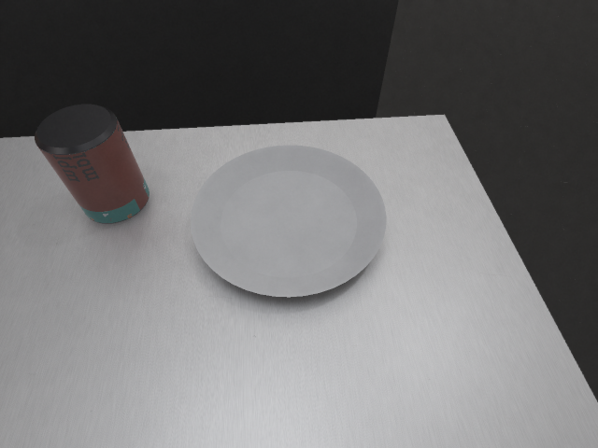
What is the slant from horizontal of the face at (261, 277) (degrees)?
28
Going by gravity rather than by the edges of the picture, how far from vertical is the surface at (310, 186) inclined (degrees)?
90
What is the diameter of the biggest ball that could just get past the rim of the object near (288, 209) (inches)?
8.2
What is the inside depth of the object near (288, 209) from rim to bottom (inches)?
0.6
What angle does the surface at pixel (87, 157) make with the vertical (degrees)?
0
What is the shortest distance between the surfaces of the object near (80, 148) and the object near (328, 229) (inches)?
2.4
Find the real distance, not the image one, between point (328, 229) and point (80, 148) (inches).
9.9
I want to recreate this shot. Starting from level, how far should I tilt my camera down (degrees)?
52
